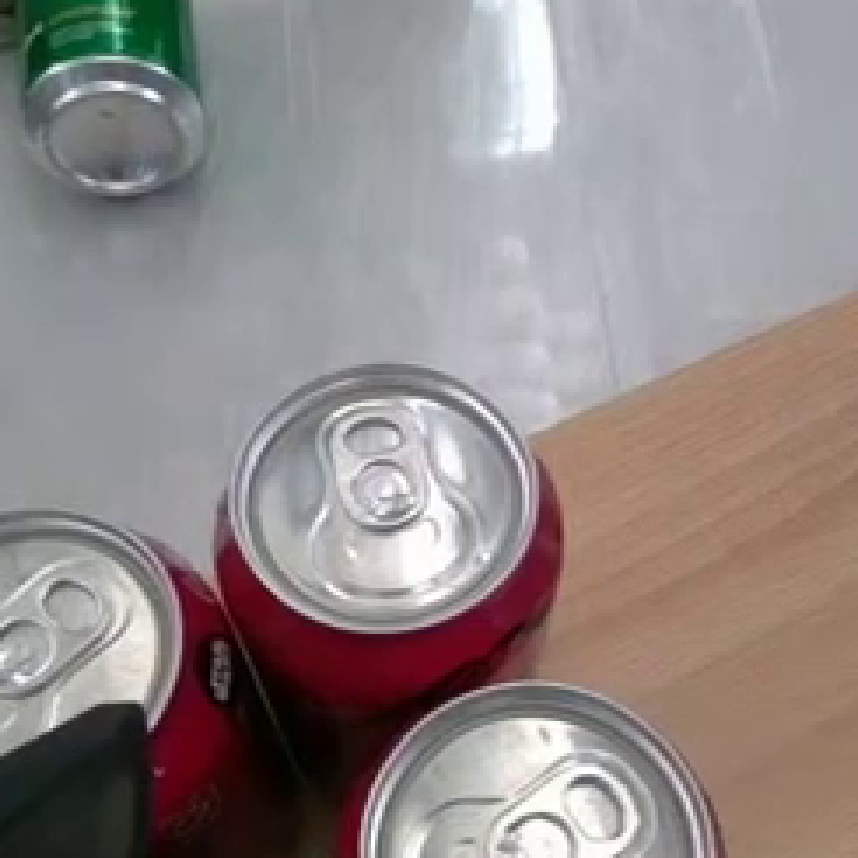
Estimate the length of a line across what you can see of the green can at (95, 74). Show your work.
True size ≈ 5.8 cm
Endpoints: (26, 79), (194, 67)
Size in pixels = √((194 − 26)² + (79 − 67)²) = 168 px
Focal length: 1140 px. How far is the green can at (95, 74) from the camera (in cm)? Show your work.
Distance = focal length × true size / size in pixels = 1140 × 5.8 / 168 = 39.4 cm
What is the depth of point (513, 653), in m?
0.208
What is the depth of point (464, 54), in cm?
47.4
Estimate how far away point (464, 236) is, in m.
0.434
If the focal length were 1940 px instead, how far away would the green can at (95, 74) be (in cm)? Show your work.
Distance = focal length × true size / size in pixels = 1940 × 5.8 / 168 = 67.0 cm
